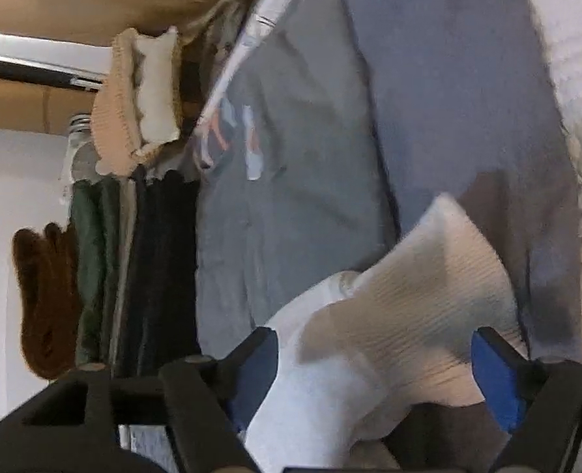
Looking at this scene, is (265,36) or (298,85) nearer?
(298,85)

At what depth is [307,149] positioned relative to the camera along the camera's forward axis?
0.831 feet

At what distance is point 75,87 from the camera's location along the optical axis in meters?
1.66

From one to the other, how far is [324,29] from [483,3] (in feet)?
0.34

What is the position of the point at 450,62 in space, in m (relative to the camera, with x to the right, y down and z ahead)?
(0.062, -0.070, 0.177)

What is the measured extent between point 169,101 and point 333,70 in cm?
115.1

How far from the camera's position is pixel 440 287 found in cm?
15.1

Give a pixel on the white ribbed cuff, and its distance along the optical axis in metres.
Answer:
(420,300), 0.153 metres

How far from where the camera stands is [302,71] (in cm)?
26.5

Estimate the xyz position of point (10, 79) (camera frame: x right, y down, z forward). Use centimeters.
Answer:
(-109.4, -56.9, 155.7)

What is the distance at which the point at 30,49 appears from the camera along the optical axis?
142.5cm

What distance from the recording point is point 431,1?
182mm

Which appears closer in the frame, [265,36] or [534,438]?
[534,438]

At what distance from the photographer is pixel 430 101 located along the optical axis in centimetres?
18.6

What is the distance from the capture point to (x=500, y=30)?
157 millimetres

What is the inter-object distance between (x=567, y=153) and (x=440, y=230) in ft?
0.16

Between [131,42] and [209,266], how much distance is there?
1.11 metres

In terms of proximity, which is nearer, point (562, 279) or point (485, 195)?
point (562, 279)
